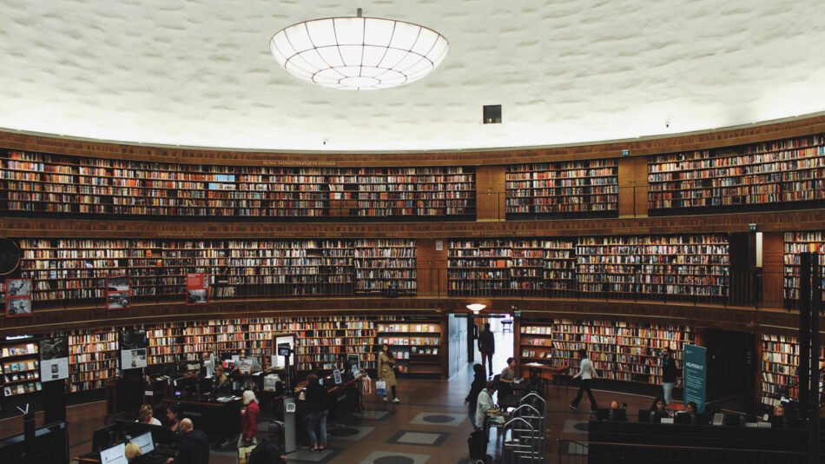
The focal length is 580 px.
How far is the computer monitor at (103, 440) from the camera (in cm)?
704.3
